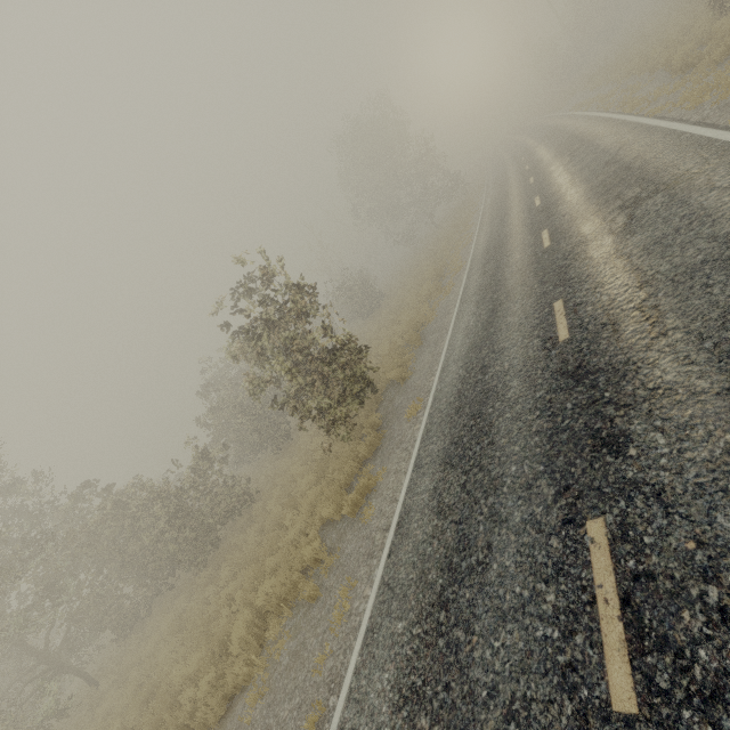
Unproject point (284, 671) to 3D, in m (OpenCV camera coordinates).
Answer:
(-1.41, 5.39, 6.42)

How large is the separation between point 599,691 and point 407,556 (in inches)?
125

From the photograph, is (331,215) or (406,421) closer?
(406,421)

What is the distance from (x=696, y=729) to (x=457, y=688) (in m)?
1.98

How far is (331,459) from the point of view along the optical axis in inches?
479

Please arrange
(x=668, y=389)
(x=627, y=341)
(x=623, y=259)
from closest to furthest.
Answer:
(x=668, y=389), (x=627, y=341), (x=623, y=259)

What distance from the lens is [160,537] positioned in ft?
51.7

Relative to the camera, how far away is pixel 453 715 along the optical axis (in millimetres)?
3434

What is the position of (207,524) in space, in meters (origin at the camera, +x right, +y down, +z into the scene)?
(-6.52, 6.57, 15.07)

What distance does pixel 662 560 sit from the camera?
299 cm

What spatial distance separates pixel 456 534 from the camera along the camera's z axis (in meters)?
5.09

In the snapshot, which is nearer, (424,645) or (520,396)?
(424,645)

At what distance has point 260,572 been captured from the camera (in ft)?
31.5

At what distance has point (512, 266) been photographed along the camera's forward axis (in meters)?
11.2

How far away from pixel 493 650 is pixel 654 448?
2567 mm

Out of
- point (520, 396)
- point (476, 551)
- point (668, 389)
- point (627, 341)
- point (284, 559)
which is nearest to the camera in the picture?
point (668, 389)

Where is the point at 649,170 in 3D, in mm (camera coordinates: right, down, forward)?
(6646, -4541, 8523)

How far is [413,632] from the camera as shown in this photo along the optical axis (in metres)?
4.52

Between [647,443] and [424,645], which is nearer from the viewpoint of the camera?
[647,443]

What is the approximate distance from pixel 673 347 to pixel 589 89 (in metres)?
29.9

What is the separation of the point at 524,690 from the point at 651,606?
50.6 inches

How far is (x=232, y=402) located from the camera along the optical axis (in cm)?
2097
